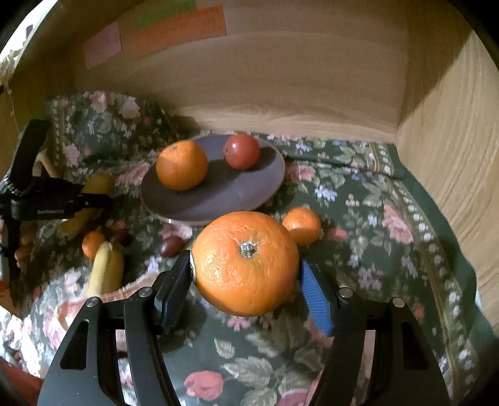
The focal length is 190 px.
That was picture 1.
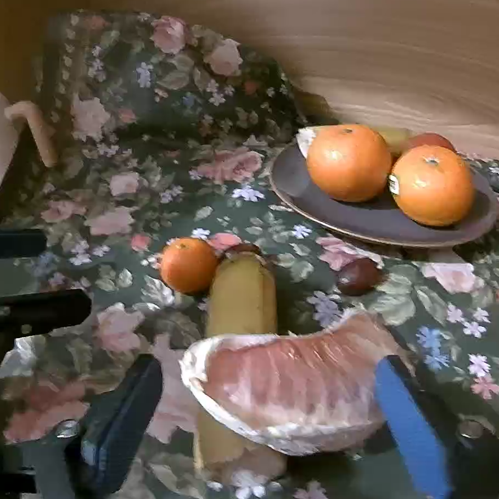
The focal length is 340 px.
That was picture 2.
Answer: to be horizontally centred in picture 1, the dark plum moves right.
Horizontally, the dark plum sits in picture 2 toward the right.
